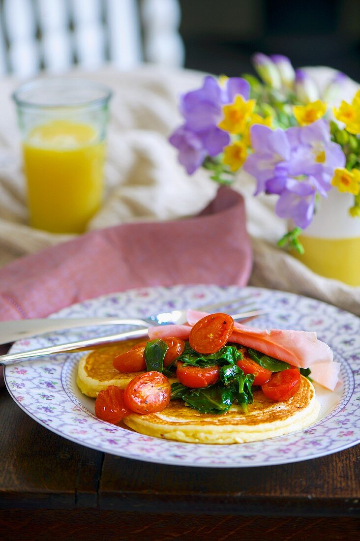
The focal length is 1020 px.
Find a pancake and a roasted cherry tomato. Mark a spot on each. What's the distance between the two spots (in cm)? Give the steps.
Pancake: pixel (232, 420), depth: about 52.8 cm
Roasted cherry tomato: pixel (148, 393), depth: about 53.2 cm
Offset in the image plane: about 4.6 cm
Depth offset = 53.2 - 52.8 = 0.4 cm
Distance = sqrt(offset in the image plane^2 + depth offset^2) = sqrt(4.6^2 + 0.4^2) = 4.6 cm
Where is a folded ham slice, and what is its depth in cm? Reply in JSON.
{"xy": [272, 345], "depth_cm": 56.4}
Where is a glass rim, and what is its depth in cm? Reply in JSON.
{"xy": [58, 83], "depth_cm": 84.5}
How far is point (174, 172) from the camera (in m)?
0.920
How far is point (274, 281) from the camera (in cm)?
73.9
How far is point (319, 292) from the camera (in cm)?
70.9
